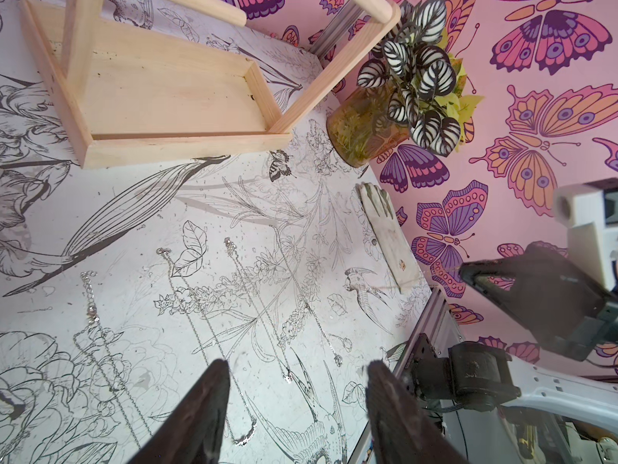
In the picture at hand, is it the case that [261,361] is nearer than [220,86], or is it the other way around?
[261,361]

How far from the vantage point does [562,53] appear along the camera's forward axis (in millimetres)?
503

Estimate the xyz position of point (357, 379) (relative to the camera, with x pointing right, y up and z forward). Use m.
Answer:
(0.073, -0.214, 0.411)

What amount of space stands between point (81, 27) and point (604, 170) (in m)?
0.81

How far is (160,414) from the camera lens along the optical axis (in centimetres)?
22.8

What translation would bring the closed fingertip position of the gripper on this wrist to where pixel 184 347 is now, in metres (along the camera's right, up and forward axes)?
(-0.122, -0.060, 0.162)

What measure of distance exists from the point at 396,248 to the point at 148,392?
1.804 feet

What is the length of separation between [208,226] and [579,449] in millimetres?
1482

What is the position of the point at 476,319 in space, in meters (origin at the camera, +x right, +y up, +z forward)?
(0.452, -0.222, 0.727)

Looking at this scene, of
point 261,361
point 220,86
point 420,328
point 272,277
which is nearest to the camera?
point 261,361

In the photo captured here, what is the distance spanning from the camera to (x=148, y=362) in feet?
0.77

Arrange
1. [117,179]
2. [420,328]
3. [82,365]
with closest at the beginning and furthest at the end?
[82,365] < [117,179] < [420,328]

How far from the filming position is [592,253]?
0.810ft

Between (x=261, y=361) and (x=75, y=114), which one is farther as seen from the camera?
(x=261, y=361)

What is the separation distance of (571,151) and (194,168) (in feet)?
2.31

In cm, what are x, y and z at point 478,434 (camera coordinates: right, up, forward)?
(37.6, -42.1, 60.1)

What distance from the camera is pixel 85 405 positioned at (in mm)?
197

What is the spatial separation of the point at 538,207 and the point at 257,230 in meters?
0.62

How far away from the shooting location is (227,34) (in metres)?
0.49

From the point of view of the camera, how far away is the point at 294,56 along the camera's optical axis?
0.65m

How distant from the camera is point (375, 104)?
54.2 cm

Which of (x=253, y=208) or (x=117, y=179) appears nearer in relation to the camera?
(x=117, y=179)

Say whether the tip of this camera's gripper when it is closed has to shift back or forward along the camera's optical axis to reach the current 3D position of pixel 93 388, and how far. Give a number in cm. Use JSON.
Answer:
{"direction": "forward", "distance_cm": 10.7}

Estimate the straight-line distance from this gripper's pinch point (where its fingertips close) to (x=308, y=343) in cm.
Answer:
28.9

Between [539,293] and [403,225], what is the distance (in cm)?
51.1

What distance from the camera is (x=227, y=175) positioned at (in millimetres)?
369

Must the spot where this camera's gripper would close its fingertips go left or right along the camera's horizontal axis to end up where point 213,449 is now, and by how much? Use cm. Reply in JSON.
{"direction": "left", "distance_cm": 2.1}
